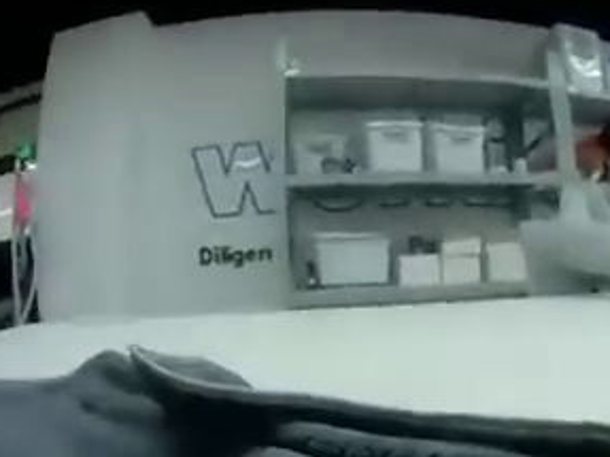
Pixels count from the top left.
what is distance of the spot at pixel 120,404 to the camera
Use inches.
roughly 12.7 in

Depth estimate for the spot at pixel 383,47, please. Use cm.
roughly 285.6 cm

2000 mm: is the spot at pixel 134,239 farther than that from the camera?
yep

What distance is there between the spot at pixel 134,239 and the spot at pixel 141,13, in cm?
roughly 157.2 cm

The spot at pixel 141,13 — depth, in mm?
roughly 2770 mm

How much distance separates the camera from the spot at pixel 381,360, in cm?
roughly 51.0 cm

